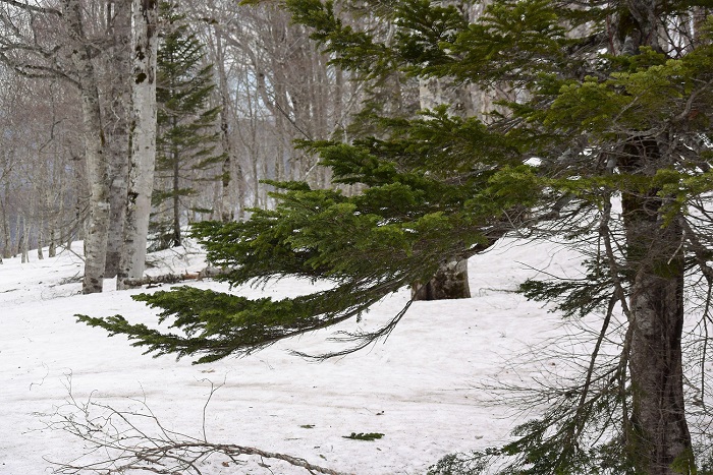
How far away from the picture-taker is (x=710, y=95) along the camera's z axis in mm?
5340

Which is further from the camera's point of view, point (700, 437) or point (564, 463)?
point (700, 437)

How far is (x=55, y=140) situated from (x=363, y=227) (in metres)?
57.4

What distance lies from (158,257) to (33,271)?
1493 cm

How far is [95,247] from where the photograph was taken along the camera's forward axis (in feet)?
84.3

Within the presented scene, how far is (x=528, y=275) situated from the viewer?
24.2 meters

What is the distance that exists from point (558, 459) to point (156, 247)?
119 ft

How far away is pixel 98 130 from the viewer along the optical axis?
26.4 m

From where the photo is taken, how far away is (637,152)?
7.68 meters

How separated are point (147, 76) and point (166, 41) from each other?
15221mm

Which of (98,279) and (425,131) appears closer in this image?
(425,131)

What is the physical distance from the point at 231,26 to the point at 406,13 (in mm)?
24806

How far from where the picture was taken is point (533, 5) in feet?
18.1

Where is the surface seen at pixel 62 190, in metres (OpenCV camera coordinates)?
(-16.10, -2.57, 64.31)

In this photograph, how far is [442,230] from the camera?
5234mm

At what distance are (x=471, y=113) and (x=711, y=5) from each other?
1298 cm

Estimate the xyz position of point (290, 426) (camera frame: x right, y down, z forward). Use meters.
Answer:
(-0.58, 1.68, 10.43)

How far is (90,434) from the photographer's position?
27.9ft

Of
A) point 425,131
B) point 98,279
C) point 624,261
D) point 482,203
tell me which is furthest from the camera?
point 98,279

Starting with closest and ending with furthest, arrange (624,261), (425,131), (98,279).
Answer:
(425,131) < (624,261) < (98,279)

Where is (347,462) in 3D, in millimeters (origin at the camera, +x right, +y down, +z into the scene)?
(-66, 1715, 8945)

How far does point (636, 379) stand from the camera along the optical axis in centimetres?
712

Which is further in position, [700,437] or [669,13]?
[700,437]
